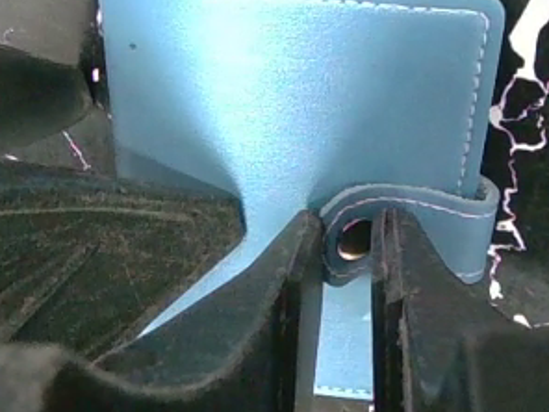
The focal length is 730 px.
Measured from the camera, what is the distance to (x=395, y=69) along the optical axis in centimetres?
13.0

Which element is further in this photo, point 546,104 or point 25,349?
point 546,104

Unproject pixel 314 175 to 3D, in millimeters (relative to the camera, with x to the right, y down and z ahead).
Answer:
(8, -6, 145)

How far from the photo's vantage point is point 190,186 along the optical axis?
152 millimetres

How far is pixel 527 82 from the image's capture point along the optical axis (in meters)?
0.14

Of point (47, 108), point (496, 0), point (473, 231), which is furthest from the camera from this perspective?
point (47, 108)

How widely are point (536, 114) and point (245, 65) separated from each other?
58 millimetres

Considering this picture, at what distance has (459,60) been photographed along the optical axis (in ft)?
0.42

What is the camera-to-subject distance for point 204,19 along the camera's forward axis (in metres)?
0.13

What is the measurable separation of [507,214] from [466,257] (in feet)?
0.05

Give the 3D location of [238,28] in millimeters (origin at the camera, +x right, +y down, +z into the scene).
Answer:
(-6, -32, 131)

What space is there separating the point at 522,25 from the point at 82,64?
0.12 m

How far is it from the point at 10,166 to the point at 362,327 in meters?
0.08

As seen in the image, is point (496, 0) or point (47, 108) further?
point (47, 108)

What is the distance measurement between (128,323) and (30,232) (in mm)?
31

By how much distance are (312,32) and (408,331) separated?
0.07 metres

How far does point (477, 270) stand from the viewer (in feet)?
0.50

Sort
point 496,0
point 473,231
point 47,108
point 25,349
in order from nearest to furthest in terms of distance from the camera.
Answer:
point 25,349 → point 496,0 → point 473,231 → point 47,108

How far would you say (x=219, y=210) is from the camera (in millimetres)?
148

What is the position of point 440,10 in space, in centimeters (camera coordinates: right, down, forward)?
(2.9, -3.4, 12.3)

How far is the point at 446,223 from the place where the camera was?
14.5 cm

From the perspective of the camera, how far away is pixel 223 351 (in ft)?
0.26
